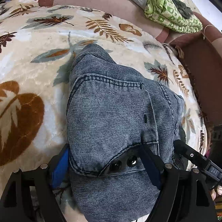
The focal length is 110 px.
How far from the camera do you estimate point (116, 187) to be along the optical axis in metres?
0.092

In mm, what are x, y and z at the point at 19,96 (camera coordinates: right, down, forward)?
(-121, -21, 99)

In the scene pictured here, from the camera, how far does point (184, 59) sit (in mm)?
545

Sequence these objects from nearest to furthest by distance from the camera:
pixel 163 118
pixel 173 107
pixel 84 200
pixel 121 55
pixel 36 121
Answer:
pixel 84 200, pixel 36 121, pixel 163 118, pixel 173 107, pixel 121 55

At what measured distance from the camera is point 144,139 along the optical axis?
0.116 metres

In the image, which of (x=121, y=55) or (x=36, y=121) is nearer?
(x=36, y=121)

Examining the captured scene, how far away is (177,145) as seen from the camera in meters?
0.137

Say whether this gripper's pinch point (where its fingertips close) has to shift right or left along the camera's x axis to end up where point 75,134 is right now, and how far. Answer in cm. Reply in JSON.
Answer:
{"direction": "left", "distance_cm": 2.7}

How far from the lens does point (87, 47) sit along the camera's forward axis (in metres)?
0.128

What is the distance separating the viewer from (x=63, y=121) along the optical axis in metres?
0.120

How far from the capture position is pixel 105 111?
10.6 cm

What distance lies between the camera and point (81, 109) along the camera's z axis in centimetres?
9.9

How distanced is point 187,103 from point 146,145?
375mm

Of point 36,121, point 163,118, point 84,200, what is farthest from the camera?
point 163,118

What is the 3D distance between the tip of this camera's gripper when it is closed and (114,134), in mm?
33

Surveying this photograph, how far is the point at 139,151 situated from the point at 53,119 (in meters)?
0.109

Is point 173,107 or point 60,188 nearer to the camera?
point 60,188

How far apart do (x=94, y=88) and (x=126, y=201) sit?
0.426 ft

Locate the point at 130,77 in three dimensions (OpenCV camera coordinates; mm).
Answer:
(27, -46, 137)

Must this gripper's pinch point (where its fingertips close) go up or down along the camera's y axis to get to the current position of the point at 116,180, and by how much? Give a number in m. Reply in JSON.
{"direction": "down", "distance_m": 0.033}

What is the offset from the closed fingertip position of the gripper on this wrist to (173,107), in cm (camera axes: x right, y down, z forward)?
(10.8, -4.9, 2.1)

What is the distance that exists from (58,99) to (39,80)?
4.5 centimetres

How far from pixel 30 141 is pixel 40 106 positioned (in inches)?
1.83

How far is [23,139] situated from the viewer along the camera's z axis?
8.6cm

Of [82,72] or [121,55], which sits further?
[121,55]

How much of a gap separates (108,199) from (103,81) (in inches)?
5.15

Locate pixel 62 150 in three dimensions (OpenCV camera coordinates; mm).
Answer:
(-48, 38, 90)
